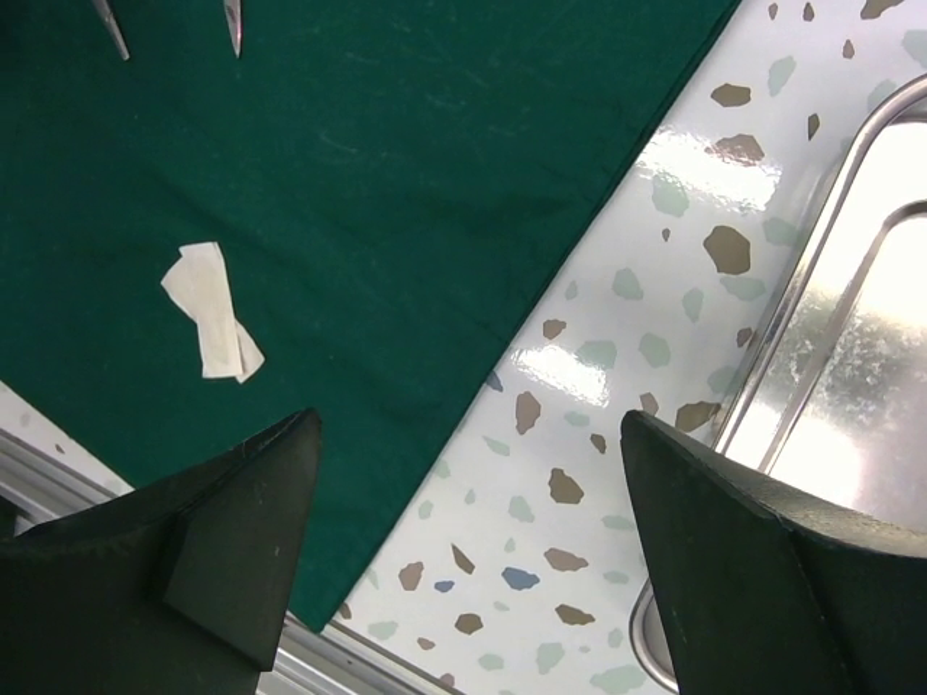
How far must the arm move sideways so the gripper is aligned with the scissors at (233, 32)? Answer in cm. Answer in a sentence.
The sideways correction needed to align the end effector with the scissors at (233, 32) is 11.1 cm to the left.

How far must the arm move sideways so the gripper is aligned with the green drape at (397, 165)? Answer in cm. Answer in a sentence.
The sideways correction needed to align the end effector with the green drape at (397, 165) is 3.3 cm to the left.

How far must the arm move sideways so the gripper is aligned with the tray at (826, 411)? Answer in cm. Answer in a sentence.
The sideways correction needed to align the end effector with the tray at (826, 411) is 14.4 cm to the right.

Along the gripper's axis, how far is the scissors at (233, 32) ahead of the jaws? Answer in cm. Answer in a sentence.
The forward distance from the fingertips along the gripper's pointing direction to the scissors at (233, 32) is 20.0 cm.

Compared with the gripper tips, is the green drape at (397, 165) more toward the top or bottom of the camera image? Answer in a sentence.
The green drape at (397, 165) is nearer the top of the camera image than the gripper tips.

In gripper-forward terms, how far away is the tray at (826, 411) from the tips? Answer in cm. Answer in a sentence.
The approach-axis offset between the TCP and the tray at (826, 411) is 4.8 cm.

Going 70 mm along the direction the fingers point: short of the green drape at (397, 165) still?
Yes.

